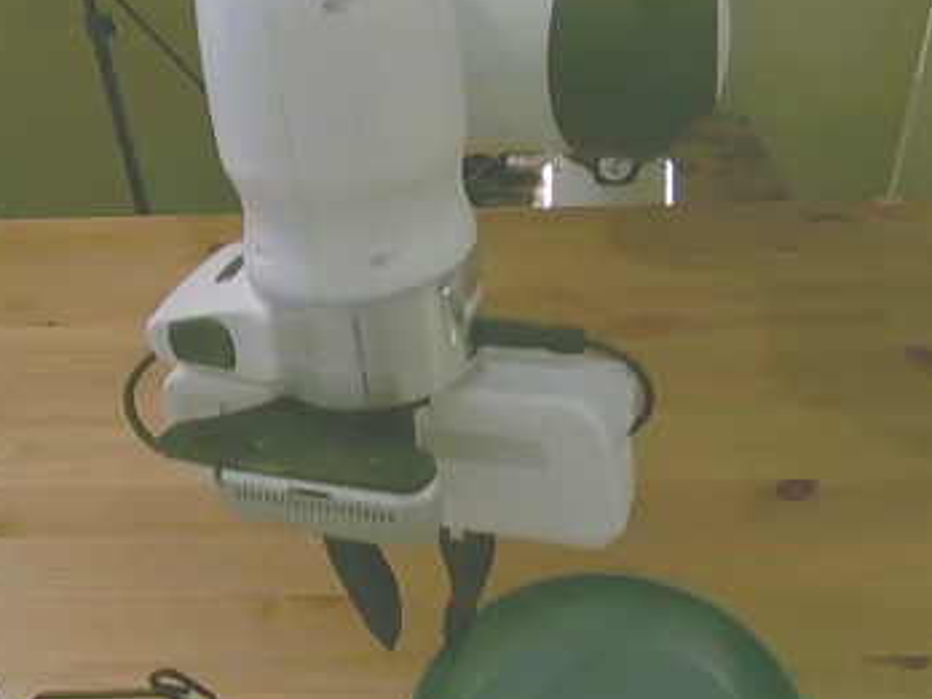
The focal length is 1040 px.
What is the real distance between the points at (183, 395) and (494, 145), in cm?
16.5
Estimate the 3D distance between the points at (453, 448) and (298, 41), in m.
0.174
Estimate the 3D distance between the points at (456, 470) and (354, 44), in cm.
17.8
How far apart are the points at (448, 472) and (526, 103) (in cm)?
14.7
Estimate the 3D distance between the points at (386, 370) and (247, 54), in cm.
12.0
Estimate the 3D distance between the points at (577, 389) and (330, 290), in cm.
9.9
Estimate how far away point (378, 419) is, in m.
0.395
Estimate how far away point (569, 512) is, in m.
0.402
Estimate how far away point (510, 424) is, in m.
0.389
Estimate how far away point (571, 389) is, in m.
0.382
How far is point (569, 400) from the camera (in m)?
0.378
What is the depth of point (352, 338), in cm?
36.1
